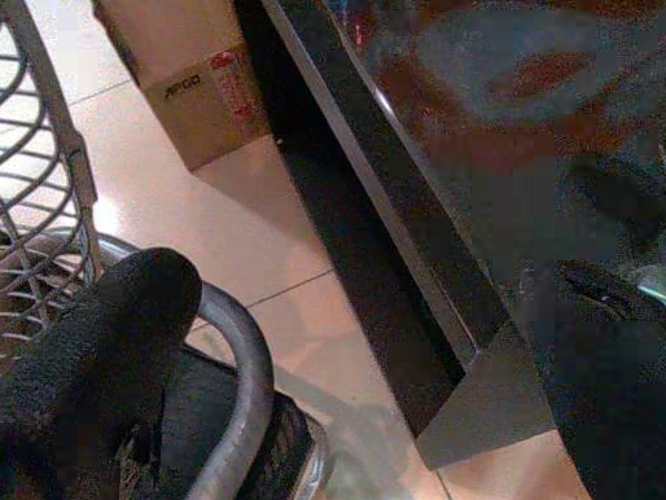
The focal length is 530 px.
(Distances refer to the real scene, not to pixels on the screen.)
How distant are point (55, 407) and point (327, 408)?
2.385 ft

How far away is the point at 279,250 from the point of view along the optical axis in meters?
0.873

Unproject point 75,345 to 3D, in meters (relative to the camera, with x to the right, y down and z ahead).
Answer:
(-0.033, 0.012, 0.067)

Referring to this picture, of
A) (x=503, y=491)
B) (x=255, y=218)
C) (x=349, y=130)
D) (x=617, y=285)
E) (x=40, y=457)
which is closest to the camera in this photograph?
(x=40, y=457)

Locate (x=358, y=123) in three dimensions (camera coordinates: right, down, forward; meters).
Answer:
(0.015, -0.079, 0.327)

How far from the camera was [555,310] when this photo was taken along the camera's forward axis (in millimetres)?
92

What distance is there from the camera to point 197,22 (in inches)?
30.72

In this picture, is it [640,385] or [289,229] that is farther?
[289,229]

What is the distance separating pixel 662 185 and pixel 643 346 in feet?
0.458

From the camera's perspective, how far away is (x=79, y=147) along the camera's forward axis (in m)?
0.210

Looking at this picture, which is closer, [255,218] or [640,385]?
[640,385]

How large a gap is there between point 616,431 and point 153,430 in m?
0.067

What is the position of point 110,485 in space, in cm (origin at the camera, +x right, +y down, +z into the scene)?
(-2.9, 3.1, 6.8)

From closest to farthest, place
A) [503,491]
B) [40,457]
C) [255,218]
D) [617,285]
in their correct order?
1. [40,457]
2. [617,285]
3. [503,491]
4. [255,218]

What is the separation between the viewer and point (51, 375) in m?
0.063

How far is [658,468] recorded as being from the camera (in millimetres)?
67

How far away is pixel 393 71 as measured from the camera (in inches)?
10.38

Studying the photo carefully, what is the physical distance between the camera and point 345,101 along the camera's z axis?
0.338 m

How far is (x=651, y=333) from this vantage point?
74 mm

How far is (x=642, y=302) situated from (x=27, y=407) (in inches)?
3.32

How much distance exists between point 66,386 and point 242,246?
83.1 cm

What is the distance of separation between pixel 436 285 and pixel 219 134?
0.748m

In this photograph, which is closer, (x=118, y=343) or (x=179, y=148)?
(x=118, y=343)
